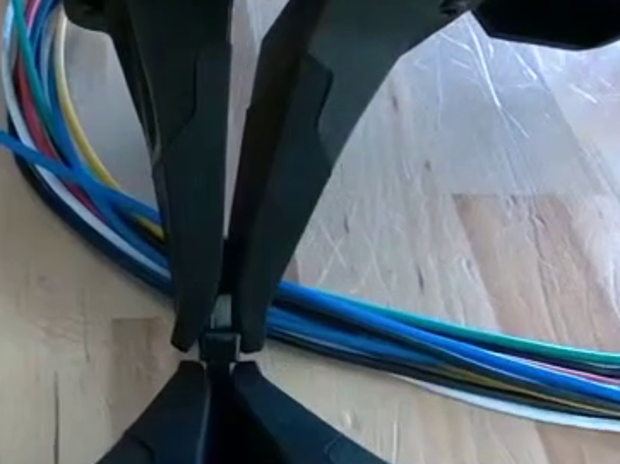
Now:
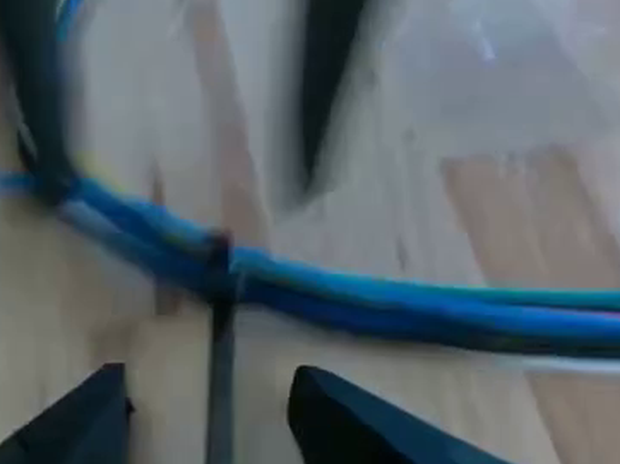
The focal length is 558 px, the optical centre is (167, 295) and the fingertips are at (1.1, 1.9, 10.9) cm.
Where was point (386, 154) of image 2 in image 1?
[406, 179]
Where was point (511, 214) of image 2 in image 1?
[516, 256]
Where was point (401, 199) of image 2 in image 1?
[418, 225]
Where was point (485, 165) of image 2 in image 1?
[494, 204]
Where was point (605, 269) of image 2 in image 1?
[595, 320]
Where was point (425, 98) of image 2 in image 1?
[440, 132]
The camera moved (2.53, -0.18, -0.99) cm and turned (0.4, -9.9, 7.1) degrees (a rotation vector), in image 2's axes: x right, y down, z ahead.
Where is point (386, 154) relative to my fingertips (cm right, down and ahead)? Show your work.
Match in image 1: (406, 179)
Lens distortion: small
Corrected for the turn = (406, 179) rotated by (-0.4, 9.9, -7.1) degrees = (511, 135)
Shift in x = 511 − 386 = 125 px
Pixels from centre = 511 − 167 = 344 px
Depth = (focal length × move right − pixels from centre × move ahead) ÷ shift = (558 × 2.53 − 344 × (-0.99)) ÷ 125 = (1411.74 − (-340.56)) ÷ 125 = 1752.3 ÷ 125 = 14.0 cm
Right of the camera = (x − centre x) × depth ÷ focal length = (386 − 167) × 14.0 ÷ 558 = 5.5 cm
Down from the camera = (y − centre y) × depth ÷ focal length = (154 − 295) × 14.0 ÷ 558 = -3.5 cm
From the fingertips = (right, down, depth) − fingertips = (5.5, -3.5, 14.0) − (1.1, 1.9, 10.9) = (4.4, -5.4, 3.1) cm
Between the fingers? no
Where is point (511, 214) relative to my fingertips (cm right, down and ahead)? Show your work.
Match in image 1: (516, 256)
Lens distortion: small
Corrected for the turn = (516, 256) rotated by (-0.4, 9.9, -7.1) degrees = (659, 200)
Shift in x = 659 − 511 = 148 px
Pixels from centre = 659 − 167 = 492 px
Depth = (focal length × move right − pixels from centre × move ahead) ÷ shift = (558 × 2.53 − 492 × (-0.99)) ÷ 148 = (1411.74 − (-487.08)) ÷ 148 = 1898.82 ÷ 148 = 12.8 cm
Right of the camera = (x − centre x) × depth ÷ focal length = (511 − 167) × 12.8 ÷ 558 = 7.9 cm
Down from the camera = (y − centre y) × depth ÷ focal length = (214 − 295) × 12.8 ÷ 558 = -1.9 cm
From the fingertips = (right, down, depth) − fingertips = (7.9, -1.9, 12.8) − (1.1, 1.9, 10.9) = (6.8, -3.8, 1.9) cm
Between the fingers? no
